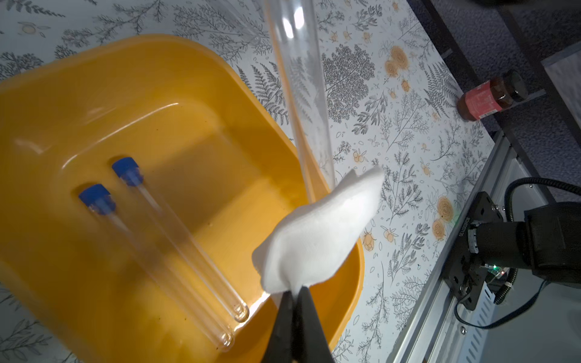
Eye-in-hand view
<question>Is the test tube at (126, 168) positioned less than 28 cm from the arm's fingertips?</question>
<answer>Yes</answer>
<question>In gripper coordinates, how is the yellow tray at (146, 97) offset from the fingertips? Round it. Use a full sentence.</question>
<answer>The displacement from the fingertips to the yellow tray in the end-effector frame is 13 cm left, 7 cm up and 12 cm forward.</answer>
